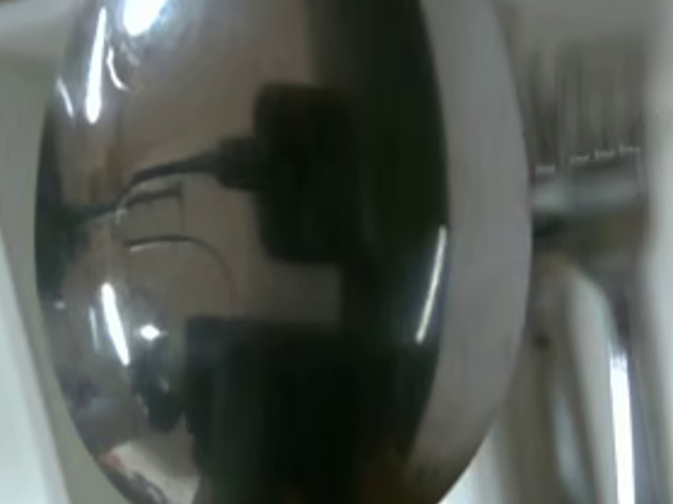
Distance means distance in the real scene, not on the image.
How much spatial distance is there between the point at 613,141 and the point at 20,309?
16.2 cm

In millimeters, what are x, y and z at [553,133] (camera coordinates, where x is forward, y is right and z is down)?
(220, 59, -32)

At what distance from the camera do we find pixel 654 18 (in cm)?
21.6

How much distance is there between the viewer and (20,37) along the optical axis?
181mm

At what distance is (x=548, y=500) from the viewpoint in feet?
0.76

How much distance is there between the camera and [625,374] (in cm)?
22.7

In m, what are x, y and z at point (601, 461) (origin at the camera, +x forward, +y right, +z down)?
(0.230, 0.076, 0.061)

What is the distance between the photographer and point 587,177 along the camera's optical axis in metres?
0.22

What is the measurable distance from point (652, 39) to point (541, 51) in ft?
0.10

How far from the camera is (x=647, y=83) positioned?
0.22 metres

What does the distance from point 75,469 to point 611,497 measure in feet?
0.50

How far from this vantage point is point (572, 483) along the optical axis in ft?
0.76

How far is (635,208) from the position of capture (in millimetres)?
222

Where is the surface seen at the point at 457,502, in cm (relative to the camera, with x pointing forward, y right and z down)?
(23.1, 3.5, 7.4)

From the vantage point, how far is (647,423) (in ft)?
0.75
